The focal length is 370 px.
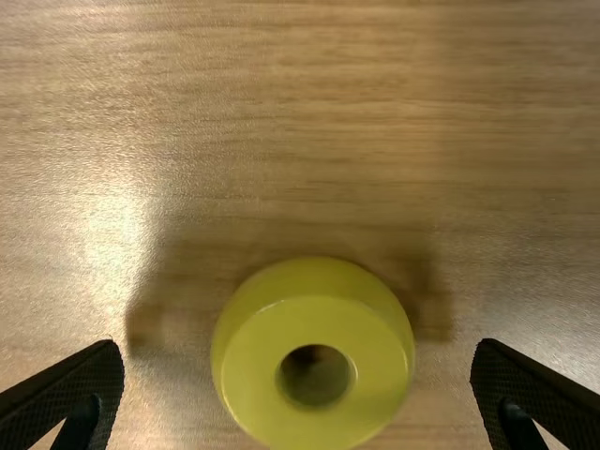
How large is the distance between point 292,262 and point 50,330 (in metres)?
0.071

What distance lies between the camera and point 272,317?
0.076 meters

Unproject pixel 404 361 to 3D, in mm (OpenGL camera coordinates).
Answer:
(24, -30, -80)

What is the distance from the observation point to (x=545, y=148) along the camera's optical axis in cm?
8.8

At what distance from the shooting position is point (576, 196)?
0.091 metres

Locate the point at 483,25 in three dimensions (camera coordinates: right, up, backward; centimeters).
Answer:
(4.3, 4.5, -8.1)

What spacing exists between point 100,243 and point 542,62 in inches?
4.55

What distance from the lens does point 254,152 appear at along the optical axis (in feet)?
0.288

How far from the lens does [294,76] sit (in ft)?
0.273

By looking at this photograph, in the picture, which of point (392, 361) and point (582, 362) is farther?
point (582, 362)

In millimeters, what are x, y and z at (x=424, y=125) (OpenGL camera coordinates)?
(31, 24, -86)

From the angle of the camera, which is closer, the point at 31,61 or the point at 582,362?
the point at 31,61

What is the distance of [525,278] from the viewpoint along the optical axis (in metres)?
0.098

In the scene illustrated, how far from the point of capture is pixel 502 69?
83 millimetres

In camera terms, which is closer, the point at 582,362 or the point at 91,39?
the point at 91,39

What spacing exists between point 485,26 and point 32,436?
0.406 feet

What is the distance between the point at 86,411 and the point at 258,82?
8.6 cm

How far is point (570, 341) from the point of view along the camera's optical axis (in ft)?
0.338

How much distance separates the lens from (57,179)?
0.089 metres

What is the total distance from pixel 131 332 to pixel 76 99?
0.201ft

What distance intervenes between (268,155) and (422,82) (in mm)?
40
